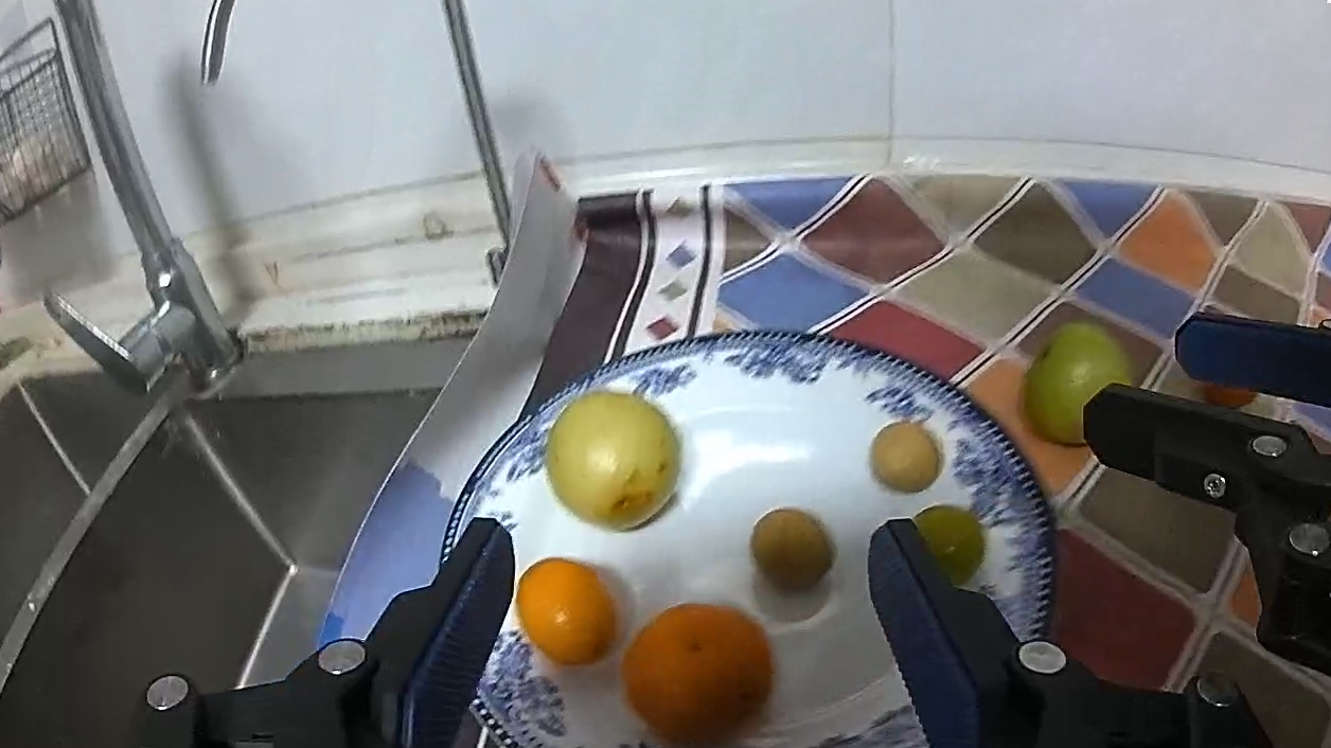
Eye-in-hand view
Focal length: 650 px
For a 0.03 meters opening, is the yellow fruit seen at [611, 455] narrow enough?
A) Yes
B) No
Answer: B) No
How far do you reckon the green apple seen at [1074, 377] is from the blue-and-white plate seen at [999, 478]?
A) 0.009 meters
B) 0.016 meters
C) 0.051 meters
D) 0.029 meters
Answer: C) 0.051 meters
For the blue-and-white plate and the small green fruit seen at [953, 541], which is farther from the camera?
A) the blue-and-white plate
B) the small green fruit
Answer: A) the blue-and-white plate
